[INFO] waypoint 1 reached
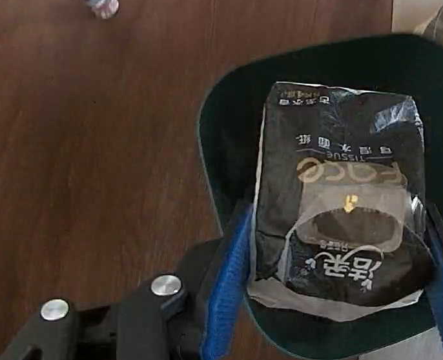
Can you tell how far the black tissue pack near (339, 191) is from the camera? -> Approx. 0.107 m
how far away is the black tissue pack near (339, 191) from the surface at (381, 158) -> Approx. 0.019 m
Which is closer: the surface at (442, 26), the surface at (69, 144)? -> The surface at (442, 26)
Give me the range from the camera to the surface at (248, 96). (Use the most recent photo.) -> Approx. 0.320 m
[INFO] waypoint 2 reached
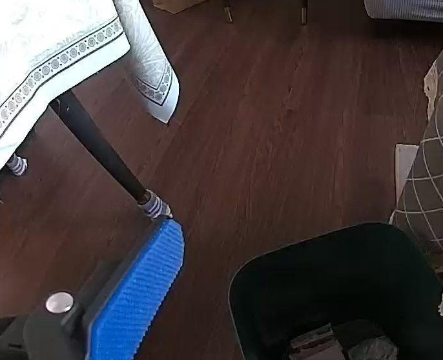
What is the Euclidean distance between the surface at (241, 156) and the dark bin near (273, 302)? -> Approx. 0.488 m
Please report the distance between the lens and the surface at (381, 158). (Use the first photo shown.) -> Approx. 0.113 m
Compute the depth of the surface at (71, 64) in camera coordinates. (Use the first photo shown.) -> Approx. 0.625 m
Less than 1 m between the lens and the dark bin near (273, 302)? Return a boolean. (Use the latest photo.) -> True
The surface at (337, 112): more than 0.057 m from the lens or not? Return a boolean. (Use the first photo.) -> True
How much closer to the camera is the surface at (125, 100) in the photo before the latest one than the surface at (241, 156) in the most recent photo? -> 0.365 m
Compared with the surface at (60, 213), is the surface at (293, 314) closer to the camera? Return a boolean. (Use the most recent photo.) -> True
